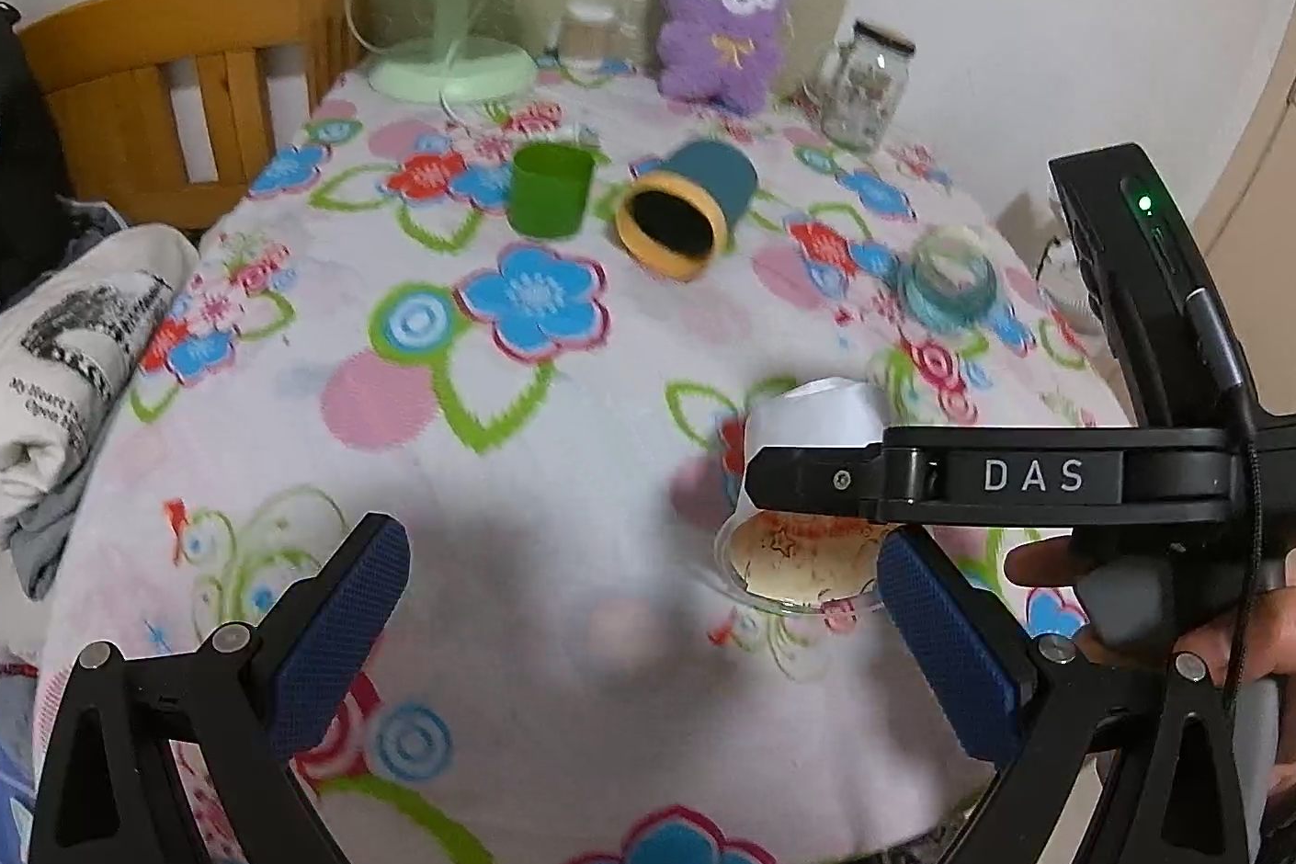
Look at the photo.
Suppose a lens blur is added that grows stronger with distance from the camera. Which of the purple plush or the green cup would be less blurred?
the green cup
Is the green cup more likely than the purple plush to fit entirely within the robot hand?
yes
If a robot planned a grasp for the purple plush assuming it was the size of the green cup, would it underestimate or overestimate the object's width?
underestimate
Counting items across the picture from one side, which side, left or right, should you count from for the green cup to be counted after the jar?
right
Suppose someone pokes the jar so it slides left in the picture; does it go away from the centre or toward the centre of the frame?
toward the centre
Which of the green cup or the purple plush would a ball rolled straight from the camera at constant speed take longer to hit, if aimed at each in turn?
the purple plush
